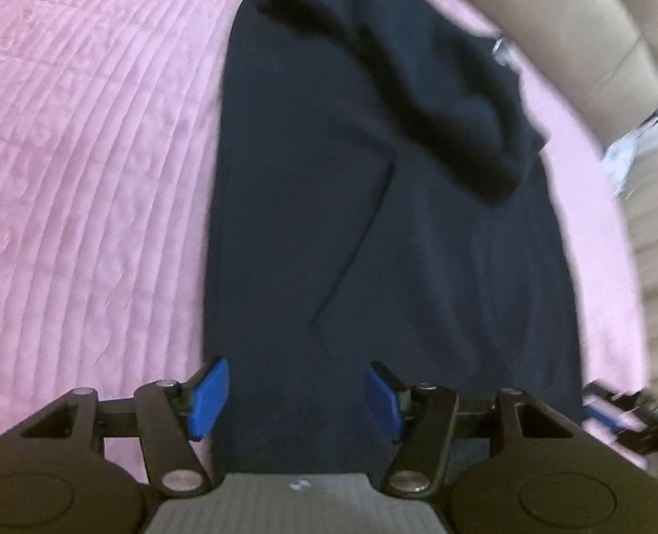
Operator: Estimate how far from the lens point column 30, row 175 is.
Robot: Approx. 15 centimetres
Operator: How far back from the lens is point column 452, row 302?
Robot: Approx. 28 centimetres
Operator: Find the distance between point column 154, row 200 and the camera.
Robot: Approx. 19 centimetres
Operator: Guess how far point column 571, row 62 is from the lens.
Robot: Approx. 74 centimetres
